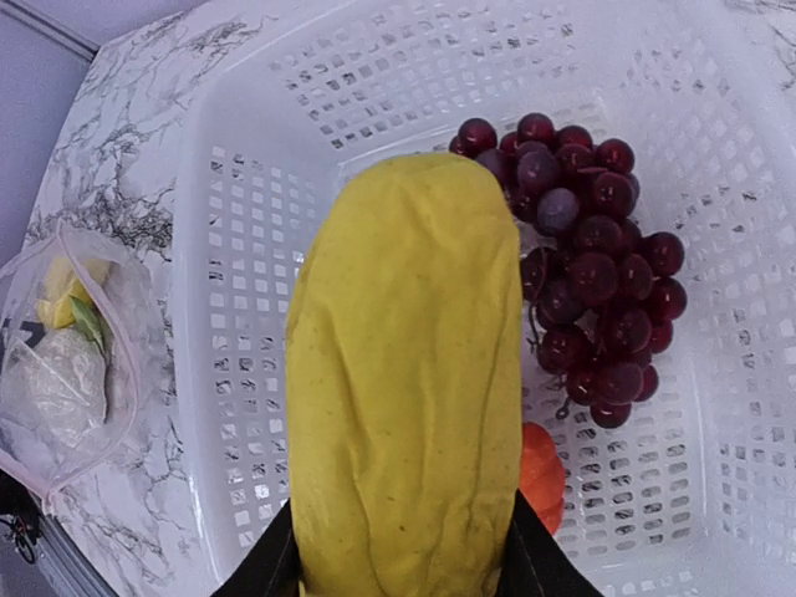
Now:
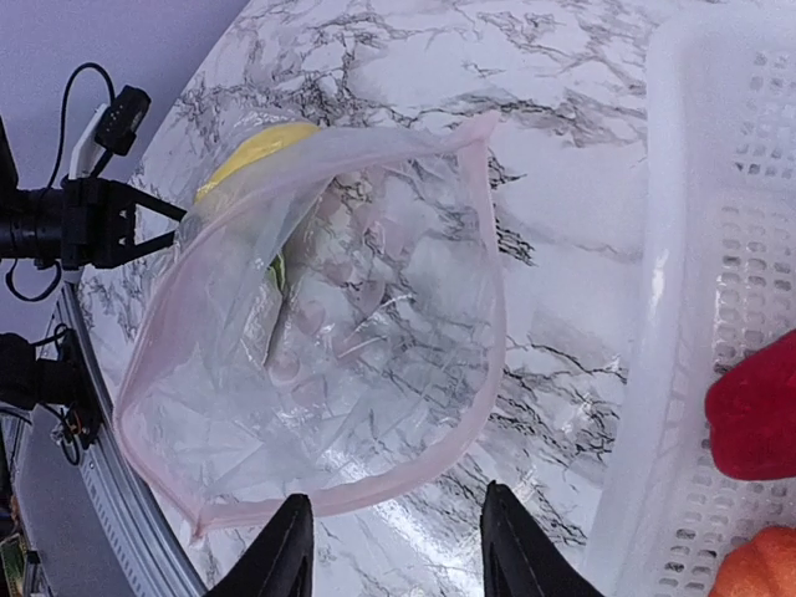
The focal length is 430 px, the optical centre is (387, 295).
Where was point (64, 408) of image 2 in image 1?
[11, 517]
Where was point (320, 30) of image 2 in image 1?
[101, 149]
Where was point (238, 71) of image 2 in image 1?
[58, 198]
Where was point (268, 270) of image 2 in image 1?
[88, 344]
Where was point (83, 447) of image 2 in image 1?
[33, 542]
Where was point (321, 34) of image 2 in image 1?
[102, 152]
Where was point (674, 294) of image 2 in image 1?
[187, 267]
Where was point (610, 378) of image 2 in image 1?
hidden
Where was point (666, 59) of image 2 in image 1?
[193, 116]
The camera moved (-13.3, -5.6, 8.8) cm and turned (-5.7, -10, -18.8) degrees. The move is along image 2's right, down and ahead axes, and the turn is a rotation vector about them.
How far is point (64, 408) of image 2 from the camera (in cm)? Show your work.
In image 1: (11, 517)
Lens distortion: too large to triangulate
Depth ≈ 48.4 cm
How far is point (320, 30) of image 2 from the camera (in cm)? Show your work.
In image 1: (101, 149)
Lens distortion: too large to triangulate
Depth ≈ 39.0 cm
